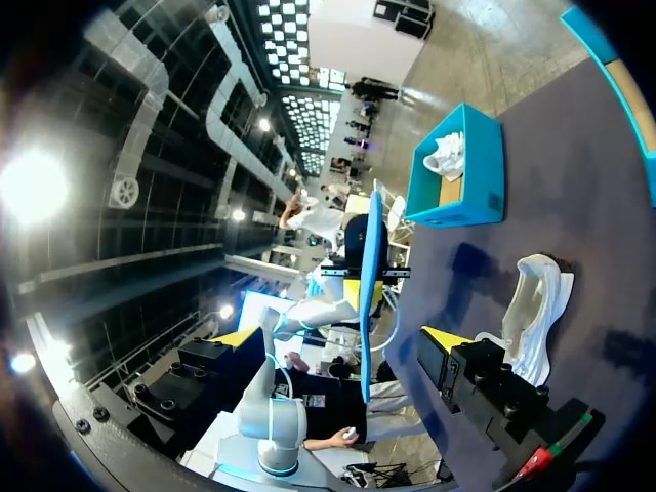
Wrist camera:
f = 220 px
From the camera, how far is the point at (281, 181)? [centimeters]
794 centimetres
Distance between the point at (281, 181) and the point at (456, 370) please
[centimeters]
871 centimetres
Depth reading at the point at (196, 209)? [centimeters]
489 centimetres
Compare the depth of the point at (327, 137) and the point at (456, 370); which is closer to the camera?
the point at (456, 370)
